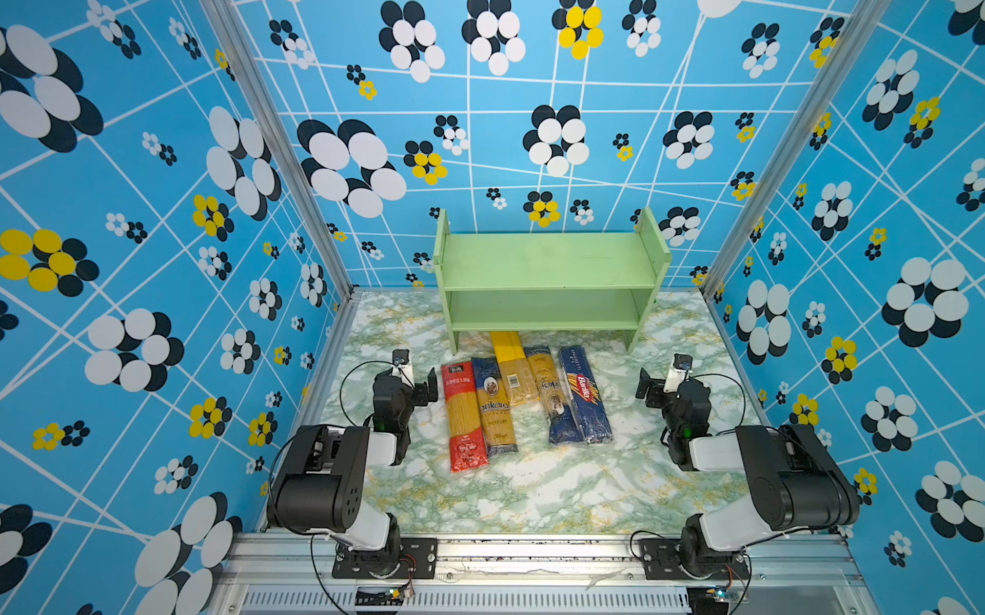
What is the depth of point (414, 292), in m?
1.239
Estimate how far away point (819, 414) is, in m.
0.835
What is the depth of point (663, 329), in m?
1.125
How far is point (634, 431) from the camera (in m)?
0.924
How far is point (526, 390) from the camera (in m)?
0.956
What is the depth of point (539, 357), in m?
1.023
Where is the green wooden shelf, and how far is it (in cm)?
(572, 282), 85.9 cm
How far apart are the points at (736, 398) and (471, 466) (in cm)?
69.9
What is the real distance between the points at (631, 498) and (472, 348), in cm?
54.6
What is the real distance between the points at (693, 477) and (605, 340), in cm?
41.0
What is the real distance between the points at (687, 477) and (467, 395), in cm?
54.4
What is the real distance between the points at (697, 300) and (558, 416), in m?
0.638
